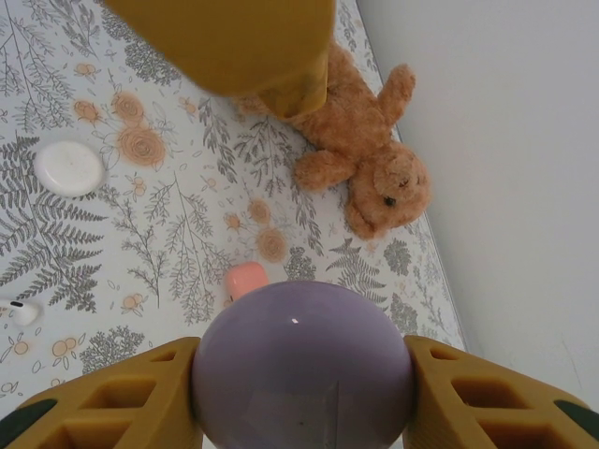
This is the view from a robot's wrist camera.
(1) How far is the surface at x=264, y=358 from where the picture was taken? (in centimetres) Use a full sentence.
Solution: The camera sees the surface at x=264, y=358 at a depth of 7.1 centimetres.
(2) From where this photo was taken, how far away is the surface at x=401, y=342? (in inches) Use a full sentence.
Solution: The z-distance from the camera to the surface at x=401, y=342 is 3.2 inches.
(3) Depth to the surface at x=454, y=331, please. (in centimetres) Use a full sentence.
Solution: The distance between the lens and the surface at x=454, y=331 is 59.7 centimetres.
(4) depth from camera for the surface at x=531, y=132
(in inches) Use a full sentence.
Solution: In camera coordinates, the surface at x=531, y=132 has a depth of 21.8 inches.
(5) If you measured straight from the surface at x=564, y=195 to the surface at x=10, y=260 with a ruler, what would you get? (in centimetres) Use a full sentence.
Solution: As the crow flies, the surface at x=564, y=195 to the surface at x=10, y=260 is 65.8 centimetres.
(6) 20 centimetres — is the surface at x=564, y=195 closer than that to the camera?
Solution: No.
